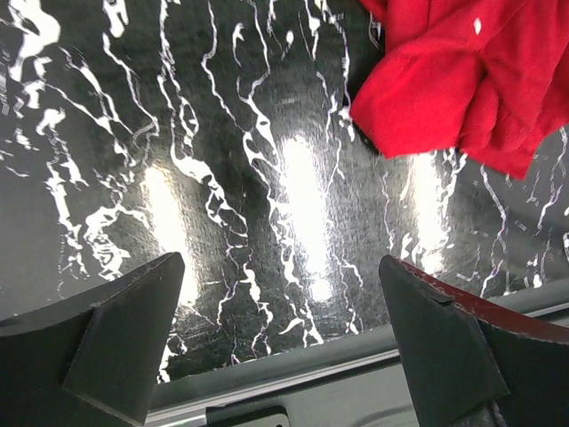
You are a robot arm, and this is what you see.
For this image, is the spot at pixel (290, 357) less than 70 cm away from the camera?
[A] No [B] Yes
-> B
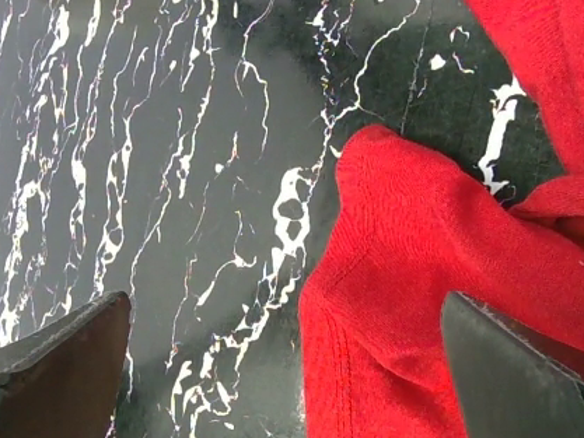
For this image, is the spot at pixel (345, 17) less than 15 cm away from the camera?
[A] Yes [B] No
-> B
